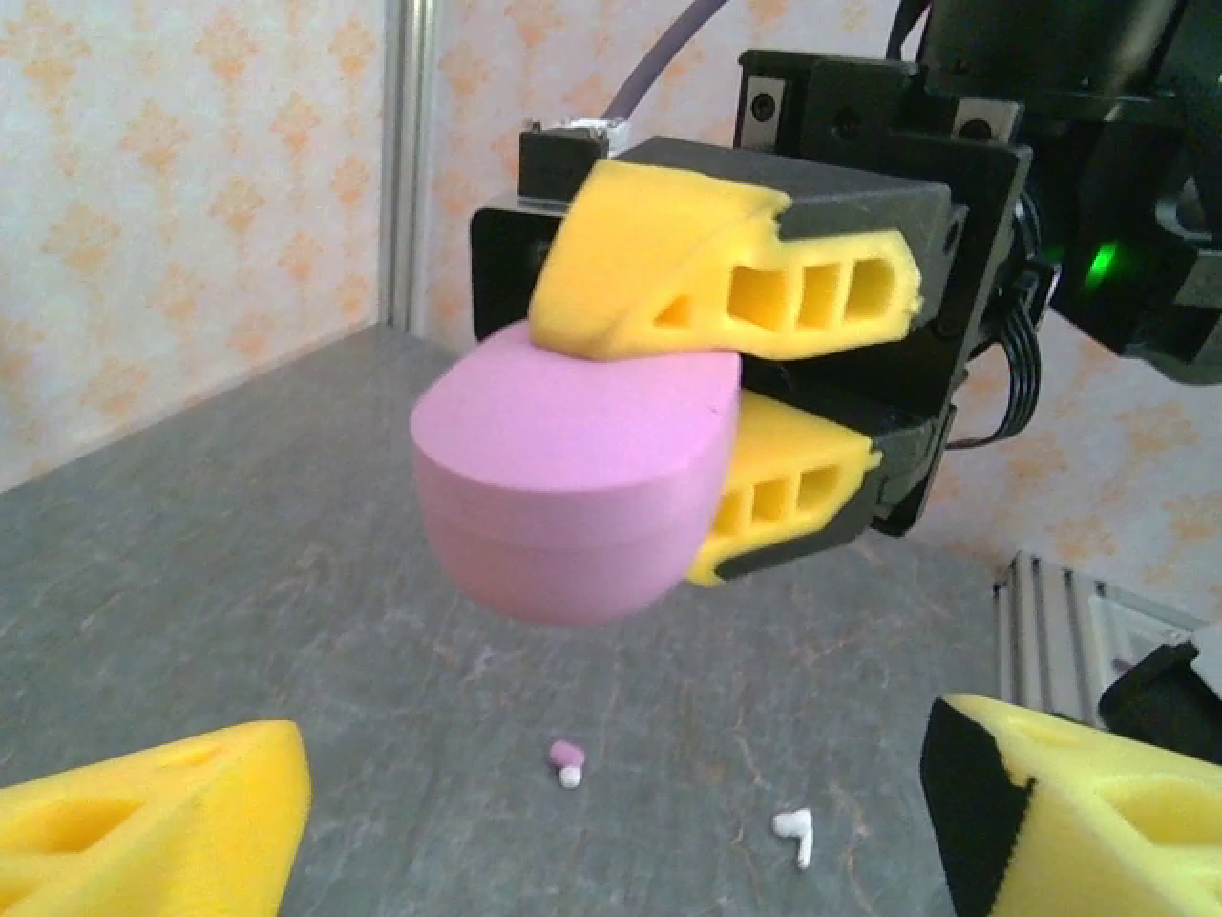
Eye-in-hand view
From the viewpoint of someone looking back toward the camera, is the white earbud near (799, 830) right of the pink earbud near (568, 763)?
no
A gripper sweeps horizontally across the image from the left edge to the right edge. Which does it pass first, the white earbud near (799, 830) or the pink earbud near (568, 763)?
the pink earbud
